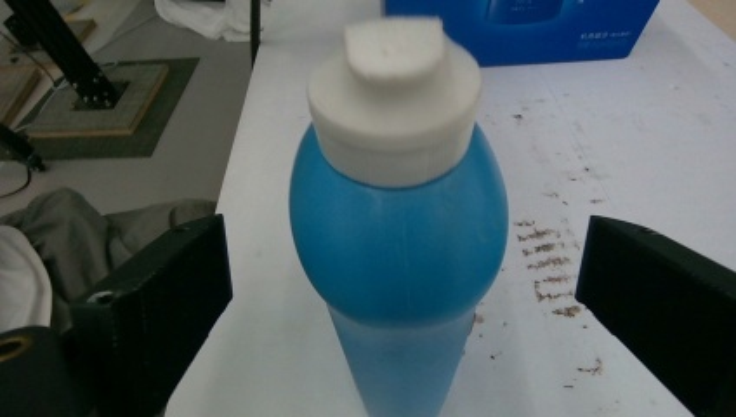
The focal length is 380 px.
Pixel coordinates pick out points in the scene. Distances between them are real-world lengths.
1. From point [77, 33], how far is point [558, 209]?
2.340 metres
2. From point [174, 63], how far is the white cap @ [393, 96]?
1.908 metres
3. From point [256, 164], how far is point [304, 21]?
0.242 metres
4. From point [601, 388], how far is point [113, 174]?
1.459 metres
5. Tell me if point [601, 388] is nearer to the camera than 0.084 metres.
No
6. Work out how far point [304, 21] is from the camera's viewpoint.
0.468 metres
